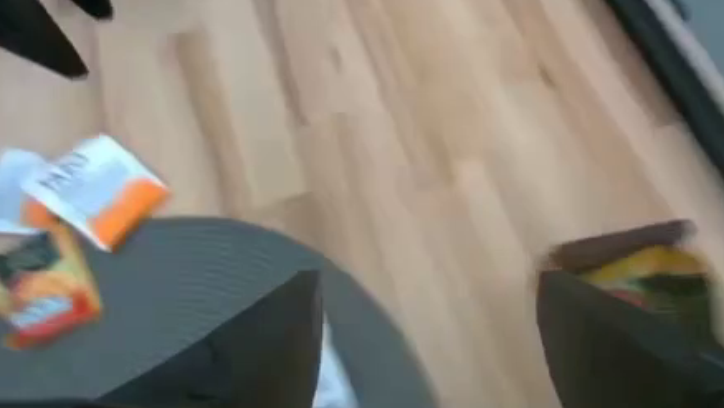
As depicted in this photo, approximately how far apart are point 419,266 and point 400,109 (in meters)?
0.117

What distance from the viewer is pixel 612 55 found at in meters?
0.374

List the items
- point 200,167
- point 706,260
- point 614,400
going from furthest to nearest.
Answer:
point 200,167 → point 706,260 → point 614,400

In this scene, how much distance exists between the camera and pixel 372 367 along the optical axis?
1.054 ft

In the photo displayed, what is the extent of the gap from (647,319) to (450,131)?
0.301m

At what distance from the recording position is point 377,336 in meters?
0.328

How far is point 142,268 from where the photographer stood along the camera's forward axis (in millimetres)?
369

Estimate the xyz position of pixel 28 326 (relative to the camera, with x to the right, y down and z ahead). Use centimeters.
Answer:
(-21.5, 7.9, 35.4)

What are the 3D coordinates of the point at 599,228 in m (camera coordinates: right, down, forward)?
(0.150, 0.016, 0.331)

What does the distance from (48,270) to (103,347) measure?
69 mm

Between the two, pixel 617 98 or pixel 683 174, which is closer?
pixel 683 174

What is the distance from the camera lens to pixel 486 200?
13.78 inches

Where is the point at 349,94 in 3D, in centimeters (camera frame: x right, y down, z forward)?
(-0.9, -8.1, 39.6)

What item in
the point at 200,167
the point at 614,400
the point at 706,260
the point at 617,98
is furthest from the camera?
the point at 200,167

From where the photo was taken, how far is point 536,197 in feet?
1.133

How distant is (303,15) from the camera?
0.431m

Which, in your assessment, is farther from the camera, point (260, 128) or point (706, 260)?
point (260, 128)

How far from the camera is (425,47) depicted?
402mm

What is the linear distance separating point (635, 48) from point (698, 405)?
0.374 metres

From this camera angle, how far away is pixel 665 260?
0.884 feet

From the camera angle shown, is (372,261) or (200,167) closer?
(372,261)

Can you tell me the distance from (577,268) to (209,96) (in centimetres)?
29.3

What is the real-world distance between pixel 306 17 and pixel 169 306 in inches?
9.57
